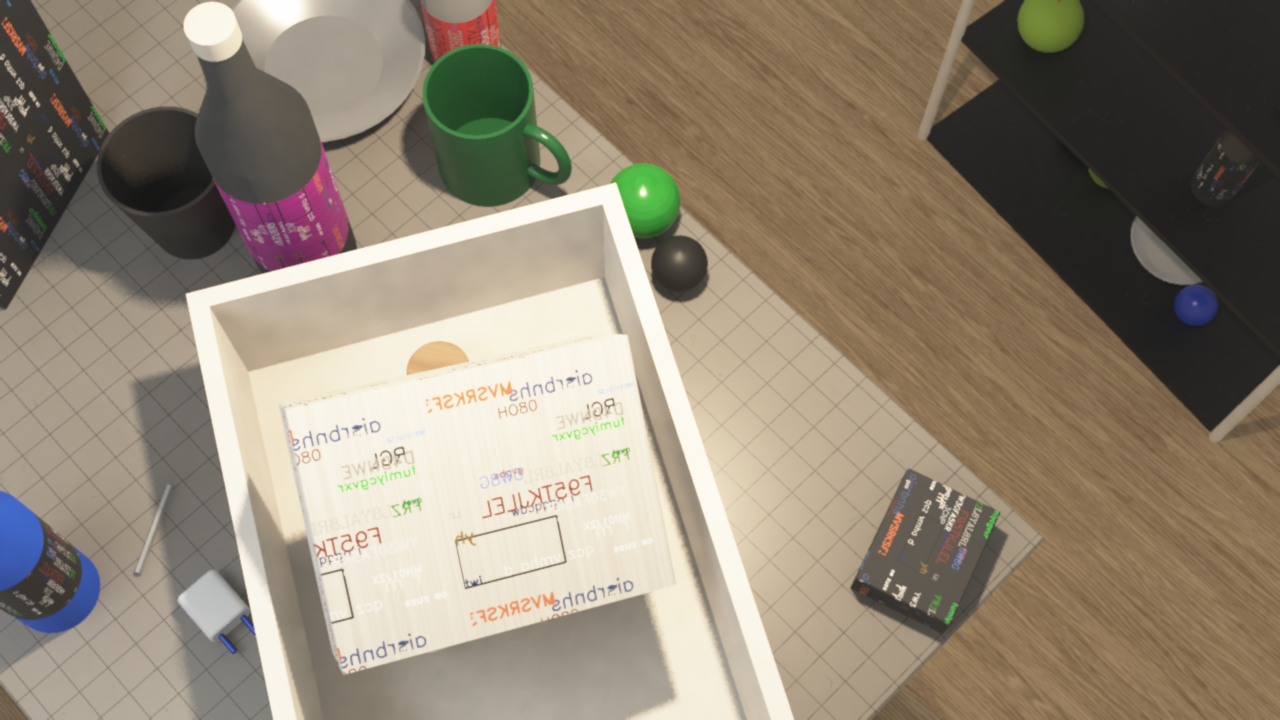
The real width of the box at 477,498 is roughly 21.4 centimetres.
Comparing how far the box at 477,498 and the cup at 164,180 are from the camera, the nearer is the box.
